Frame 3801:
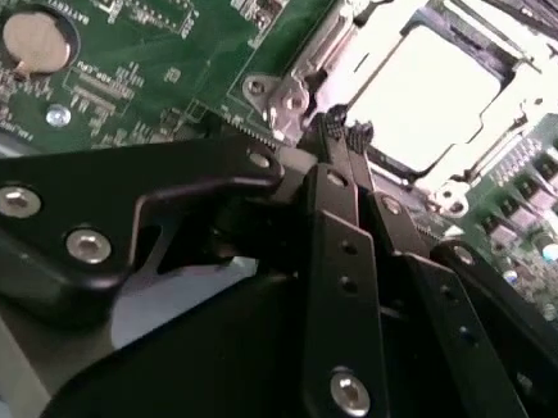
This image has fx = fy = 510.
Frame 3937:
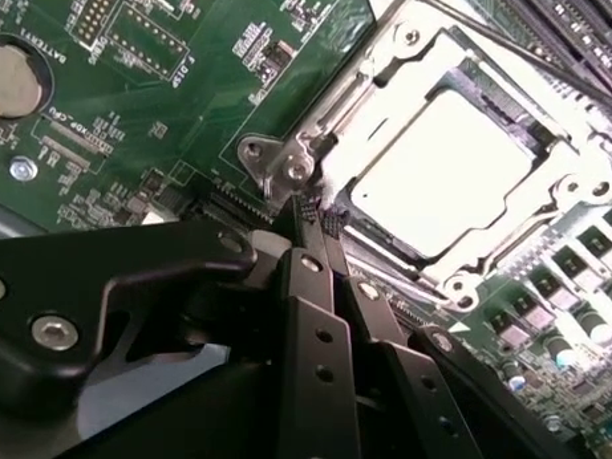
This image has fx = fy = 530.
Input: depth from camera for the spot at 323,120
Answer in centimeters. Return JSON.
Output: {"result_cm": 14.8}
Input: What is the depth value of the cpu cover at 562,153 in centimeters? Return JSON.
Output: {"result_cm": 15.8}
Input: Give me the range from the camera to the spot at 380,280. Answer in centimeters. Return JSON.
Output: {"result_cm": 18.3}
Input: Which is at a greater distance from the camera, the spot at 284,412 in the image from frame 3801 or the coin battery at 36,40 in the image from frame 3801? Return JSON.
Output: {"result": "coin battery at 36,40 in the image from frame 3801"}
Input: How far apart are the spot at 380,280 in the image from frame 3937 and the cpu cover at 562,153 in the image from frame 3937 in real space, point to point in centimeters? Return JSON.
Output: {"result_cm": 6.7}
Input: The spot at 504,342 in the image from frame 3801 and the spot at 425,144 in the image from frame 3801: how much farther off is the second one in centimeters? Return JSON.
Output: {"result_cm": 7.3}
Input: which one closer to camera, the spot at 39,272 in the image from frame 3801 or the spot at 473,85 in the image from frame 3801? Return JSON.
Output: {"result": "spot at 39,272 in the image from frame 3801"}
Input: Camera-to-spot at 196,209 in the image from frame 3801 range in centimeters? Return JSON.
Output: {"result_cm": 10.4}
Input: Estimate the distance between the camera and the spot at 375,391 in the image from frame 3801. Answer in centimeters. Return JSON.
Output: {"result_cm": 6.8}
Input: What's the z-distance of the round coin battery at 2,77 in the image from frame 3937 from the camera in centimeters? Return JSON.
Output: {"result_cm": 13.5}
